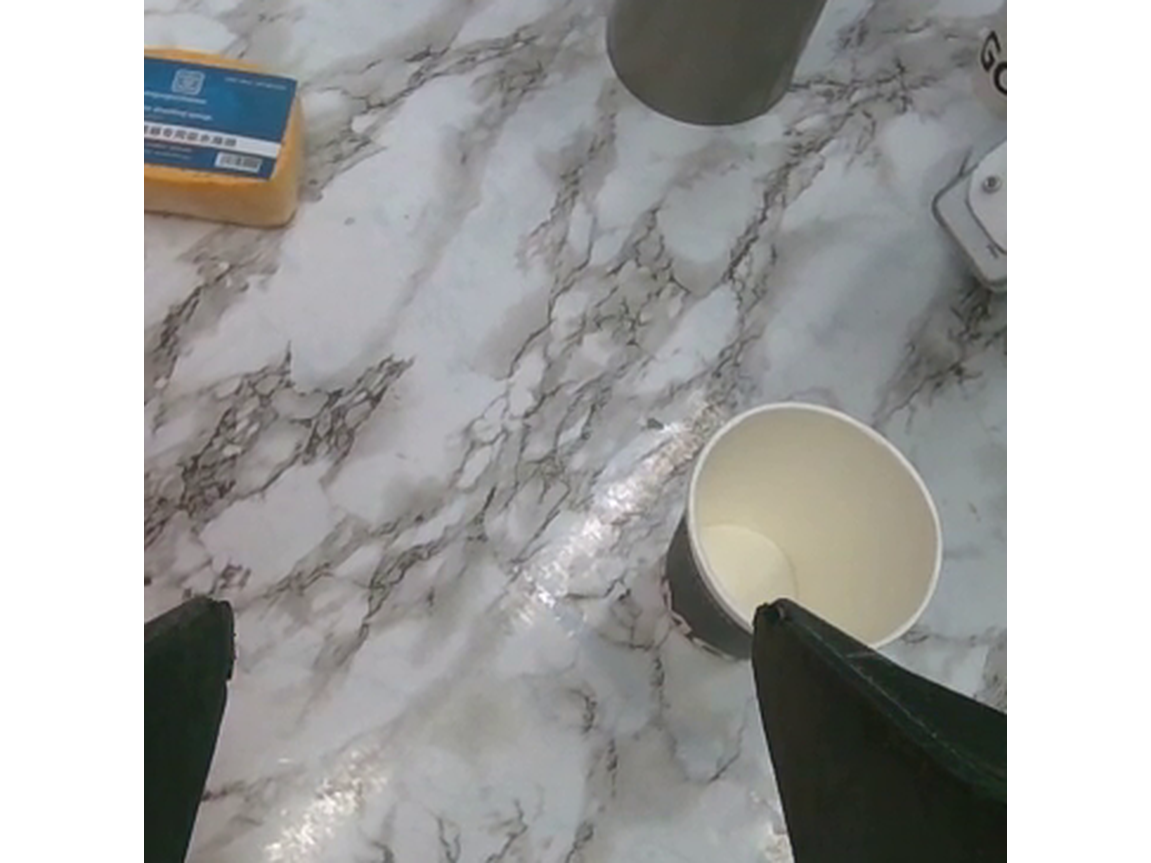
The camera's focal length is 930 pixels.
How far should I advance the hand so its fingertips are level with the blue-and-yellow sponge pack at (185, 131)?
32.6 centimetres.
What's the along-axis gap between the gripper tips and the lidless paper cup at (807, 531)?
16.5 centimetres.
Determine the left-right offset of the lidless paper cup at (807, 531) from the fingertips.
Right by 12.6 centimetres.
